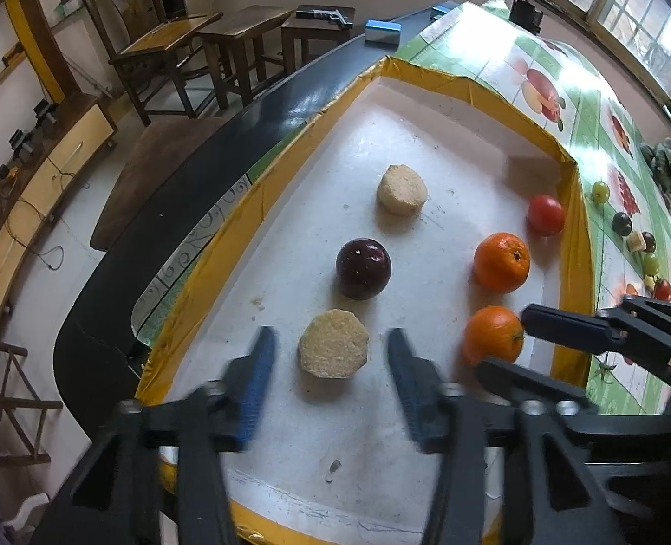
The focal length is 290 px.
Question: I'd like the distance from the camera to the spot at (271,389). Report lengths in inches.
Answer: 5.1

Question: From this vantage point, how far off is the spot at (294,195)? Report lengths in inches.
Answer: 6.3

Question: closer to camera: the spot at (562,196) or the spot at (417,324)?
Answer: spot at (417,324)

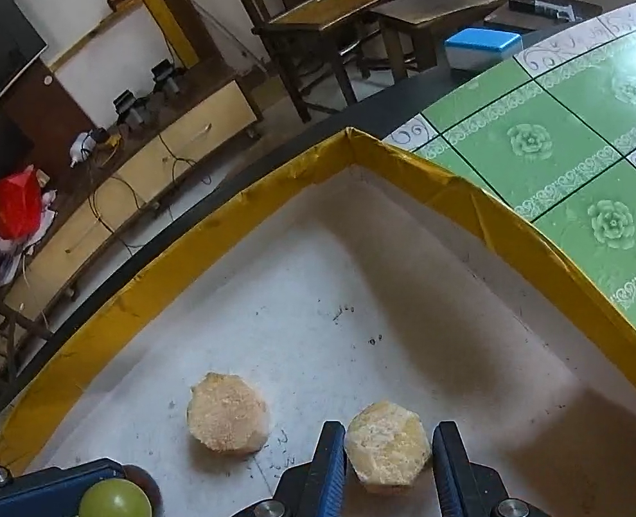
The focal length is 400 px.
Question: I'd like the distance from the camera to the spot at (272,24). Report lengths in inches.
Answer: 49.2

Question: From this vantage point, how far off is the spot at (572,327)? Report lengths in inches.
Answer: 3.8

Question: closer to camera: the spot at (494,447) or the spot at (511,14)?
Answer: spot at (494,447)

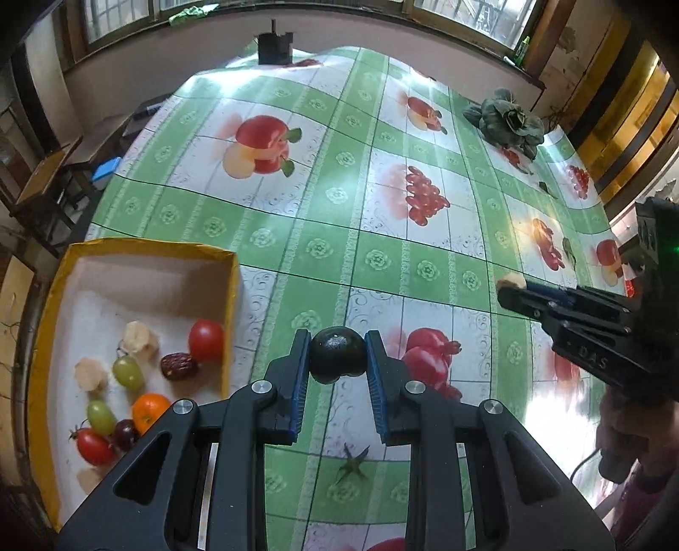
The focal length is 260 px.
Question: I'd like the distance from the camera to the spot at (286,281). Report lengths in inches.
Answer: 8.4

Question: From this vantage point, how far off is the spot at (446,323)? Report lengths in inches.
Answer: 8.4

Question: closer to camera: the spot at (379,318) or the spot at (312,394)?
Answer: spot at (312,394)

